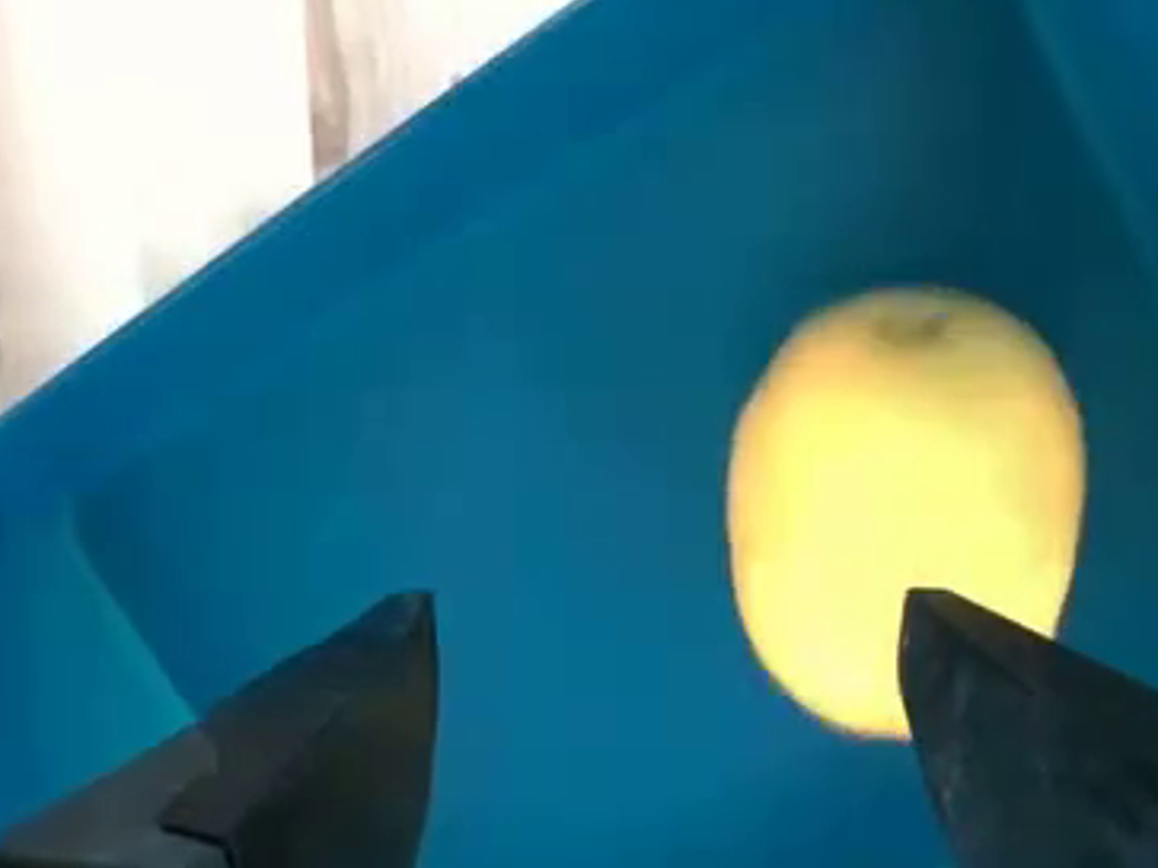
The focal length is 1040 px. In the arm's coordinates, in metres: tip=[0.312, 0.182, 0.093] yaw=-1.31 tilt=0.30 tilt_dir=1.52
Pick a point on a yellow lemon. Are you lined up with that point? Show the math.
Yellow lemon: pixel (907, 432)
Where the gripper would land: (754, 470)
Error right in the image ≈ 0.024 m
Error up in the image ≈ 0.010 m
Image right, in the arm's axes = (cos(yaw), sin(yaw)) = (cos(-1.31), sin(-1.31)) = (0.258, -0.966)
Image up, in the arm's axes = (-sin(yaw), cos(yaw)) = (0.966, 0.258)
Move = error right × image right + error up × image up = 0.024 × (0.258, -0.966) + 0.010 × (0.966, 0.258) = (0.016, -0.021) m
Target = tip + move = (0.312, 0.182) + (0.016, -0.021) = (0.328, 0.161) m
Distance to move = √(0.016² + (-0.021)²) = 0.026 m
Lined up (within 0.02 m)? 0.026 ≥ 0.02, so no
